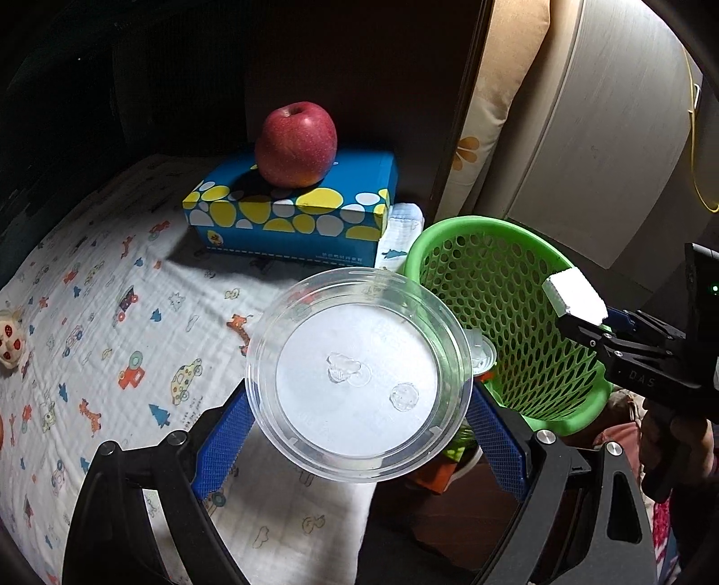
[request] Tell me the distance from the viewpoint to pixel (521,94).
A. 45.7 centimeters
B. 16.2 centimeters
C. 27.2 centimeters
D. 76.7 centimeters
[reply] A
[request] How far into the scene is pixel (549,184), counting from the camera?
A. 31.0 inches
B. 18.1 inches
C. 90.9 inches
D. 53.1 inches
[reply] B
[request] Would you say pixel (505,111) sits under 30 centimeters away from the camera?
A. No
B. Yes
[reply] A
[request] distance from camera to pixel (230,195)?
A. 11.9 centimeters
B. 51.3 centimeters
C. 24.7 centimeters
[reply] C
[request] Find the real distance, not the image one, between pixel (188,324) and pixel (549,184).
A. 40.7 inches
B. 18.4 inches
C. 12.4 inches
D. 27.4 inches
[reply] D
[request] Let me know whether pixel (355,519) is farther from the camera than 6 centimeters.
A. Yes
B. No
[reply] A
